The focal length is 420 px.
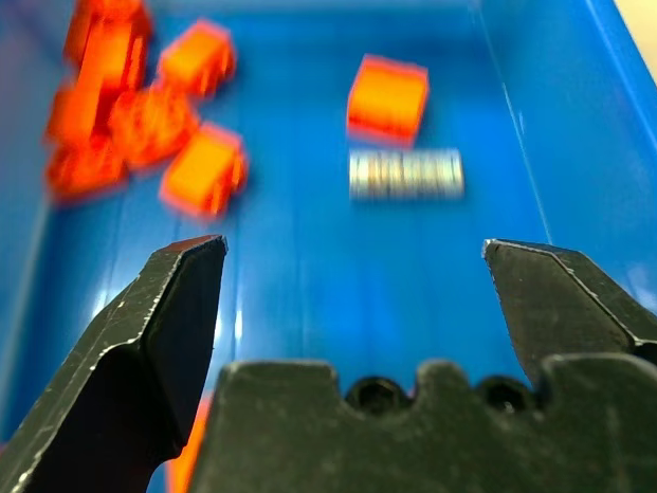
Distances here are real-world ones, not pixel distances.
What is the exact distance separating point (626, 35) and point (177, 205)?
16.9 cm

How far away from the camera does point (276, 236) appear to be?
16.3cm

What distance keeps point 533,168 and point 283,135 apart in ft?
0.36

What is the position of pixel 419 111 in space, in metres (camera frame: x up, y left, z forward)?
(0.058, -0.039, 0.178)

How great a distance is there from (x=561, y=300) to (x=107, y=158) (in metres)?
0.17

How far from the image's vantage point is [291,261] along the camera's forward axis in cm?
16.0

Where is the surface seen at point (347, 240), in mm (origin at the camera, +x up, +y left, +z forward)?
(2, -7, 163)

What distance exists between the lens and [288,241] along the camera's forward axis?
6.40 inches

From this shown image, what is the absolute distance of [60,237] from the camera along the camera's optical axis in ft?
0.53

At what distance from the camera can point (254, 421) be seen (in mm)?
47

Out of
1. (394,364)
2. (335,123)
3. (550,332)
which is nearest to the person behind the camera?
(550,332)

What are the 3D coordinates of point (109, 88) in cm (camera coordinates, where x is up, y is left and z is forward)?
(6.8, 9.4, 17.7)

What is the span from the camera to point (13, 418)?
133mm

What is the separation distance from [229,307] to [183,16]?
6.19 inches

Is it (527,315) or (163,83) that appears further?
(163,83)

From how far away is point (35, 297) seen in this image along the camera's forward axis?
0.15m

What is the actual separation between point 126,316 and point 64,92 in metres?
0.16

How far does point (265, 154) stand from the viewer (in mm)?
178

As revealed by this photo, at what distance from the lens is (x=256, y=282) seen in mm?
157

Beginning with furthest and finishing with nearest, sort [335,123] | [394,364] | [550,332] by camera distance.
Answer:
[335,123] > [394,364] > [550,332]

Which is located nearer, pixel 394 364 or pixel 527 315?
pixel 527 315

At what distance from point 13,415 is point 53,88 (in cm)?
12.9
